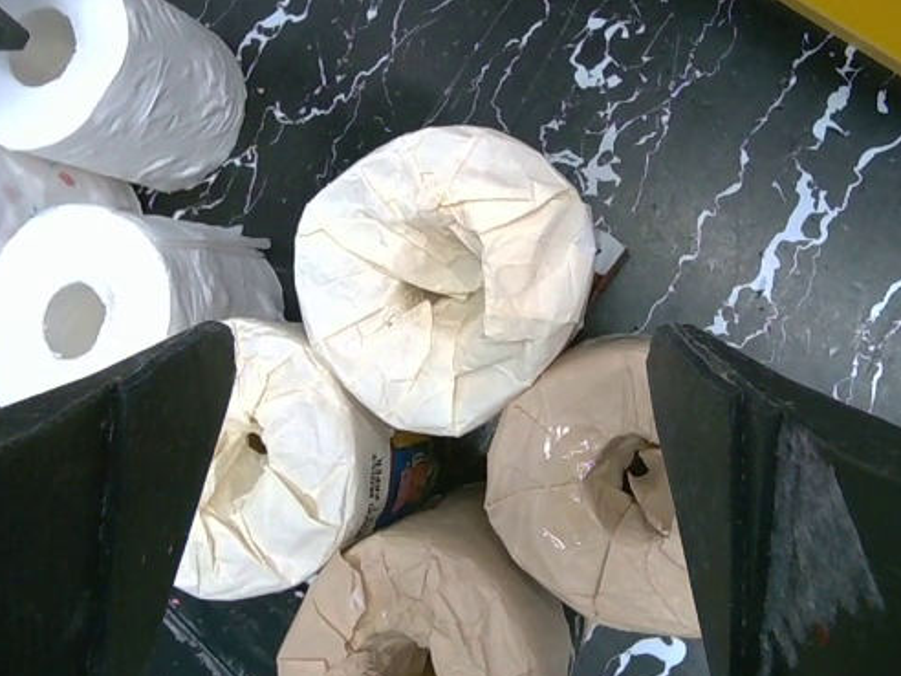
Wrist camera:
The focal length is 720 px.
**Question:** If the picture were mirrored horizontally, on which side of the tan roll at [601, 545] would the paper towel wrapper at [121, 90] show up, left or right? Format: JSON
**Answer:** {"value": "right"}

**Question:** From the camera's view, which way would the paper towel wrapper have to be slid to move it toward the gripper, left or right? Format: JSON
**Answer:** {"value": "right"}

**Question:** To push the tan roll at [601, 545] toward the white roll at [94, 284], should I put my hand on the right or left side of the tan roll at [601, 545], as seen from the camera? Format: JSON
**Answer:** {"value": "right"}

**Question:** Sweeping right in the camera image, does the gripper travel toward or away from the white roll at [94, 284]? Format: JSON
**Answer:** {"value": "away from"}

